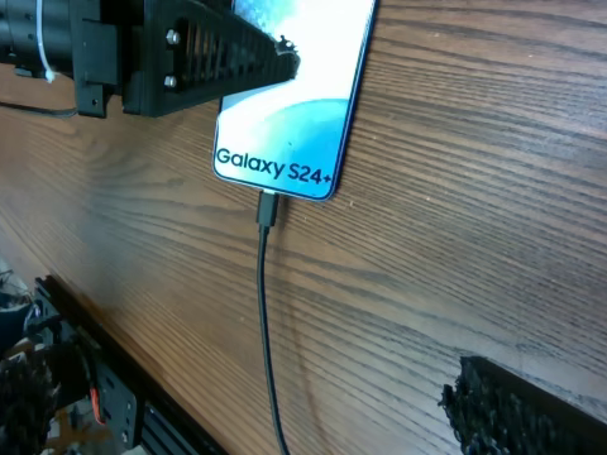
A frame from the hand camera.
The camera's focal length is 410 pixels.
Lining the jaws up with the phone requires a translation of 1.3 centimeters right and 2.8 centimeters up.
